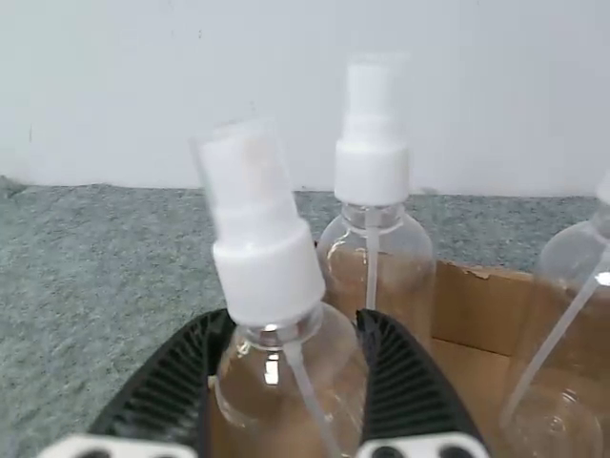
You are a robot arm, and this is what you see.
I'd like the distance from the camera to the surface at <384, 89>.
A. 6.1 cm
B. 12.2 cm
B
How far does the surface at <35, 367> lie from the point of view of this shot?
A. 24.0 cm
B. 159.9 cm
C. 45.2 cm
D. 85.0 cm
A
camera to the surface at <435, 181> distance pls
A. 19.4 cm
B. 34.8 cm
B
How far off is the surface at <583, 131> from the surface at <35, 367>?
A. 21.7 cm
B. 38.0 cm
B
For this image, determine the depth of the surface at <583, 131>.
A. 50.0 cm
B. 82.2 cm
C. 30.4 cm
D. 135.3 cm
C
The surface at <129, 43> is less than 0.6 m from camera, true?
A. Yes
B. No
A
